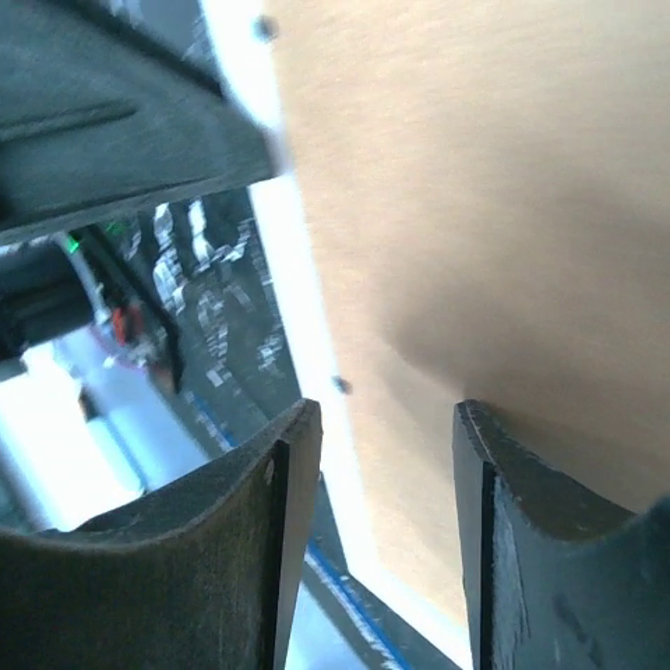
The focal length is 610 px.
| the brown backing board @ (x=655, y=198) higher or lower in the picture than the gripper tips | Higher |
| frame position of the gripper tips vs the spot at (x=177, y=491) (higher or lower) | Higher |
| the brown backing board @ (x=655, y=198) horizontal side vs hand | Right |
